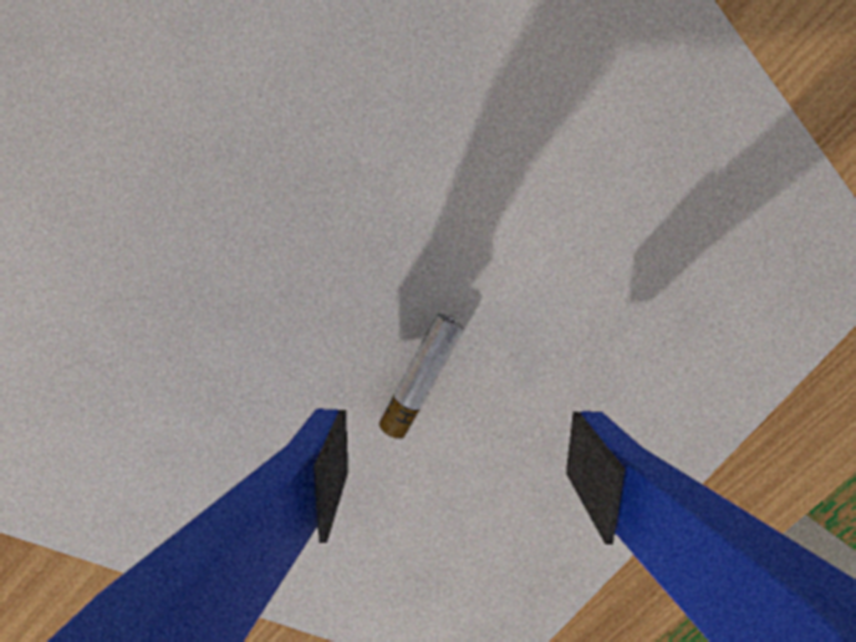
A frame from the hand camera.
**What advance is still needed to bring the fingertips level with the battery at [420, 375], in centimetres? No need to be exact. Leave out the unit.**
2

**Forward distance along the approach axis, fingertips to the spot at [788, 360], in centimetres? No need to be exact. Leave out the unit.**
6

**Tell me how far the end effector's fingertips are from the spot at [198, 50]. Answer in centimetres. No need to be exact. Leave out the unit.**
12

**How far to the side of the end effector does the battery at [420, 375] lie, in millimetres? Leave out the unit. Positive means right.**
-11

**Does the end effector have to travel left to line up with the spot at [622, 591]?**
no

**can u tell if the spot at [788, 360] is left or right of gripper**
right

